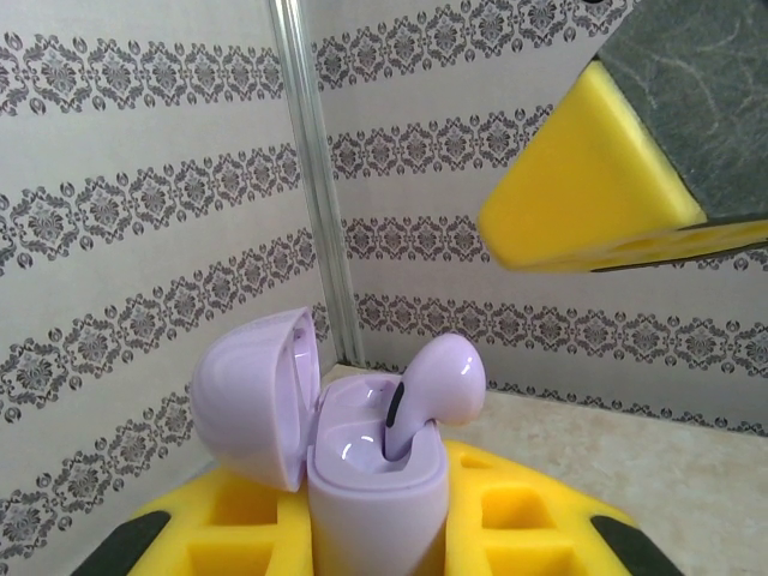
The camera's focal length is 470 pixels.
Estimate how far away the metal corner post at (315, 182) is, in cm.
76.2
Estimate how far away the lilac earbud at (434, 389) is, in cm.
7.5
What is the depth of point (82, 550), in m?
0.50
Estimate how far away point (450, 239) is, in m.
0.70
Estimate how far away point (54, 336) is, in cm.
46.9
